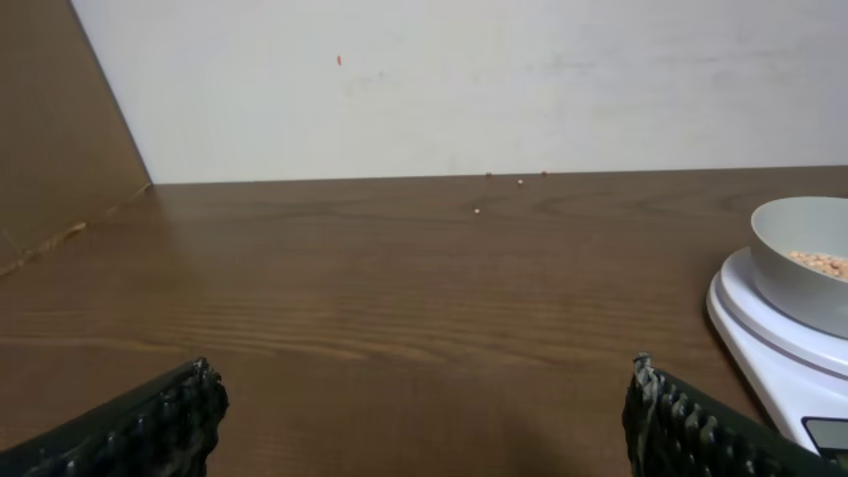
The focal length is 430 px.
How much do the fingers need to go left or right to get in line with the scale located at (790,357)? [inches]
8.8 in to the right
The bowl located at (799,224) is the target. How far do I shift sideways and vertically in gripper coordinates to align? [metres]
0.276 m to the right; 0.057 m down
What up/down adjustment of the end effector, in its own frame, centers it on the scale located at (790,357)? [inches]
4.3 in down
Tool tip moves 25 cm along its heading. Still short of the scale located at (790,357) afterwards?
No
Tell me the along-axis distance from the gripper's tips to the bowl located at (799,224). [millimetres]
218 mm
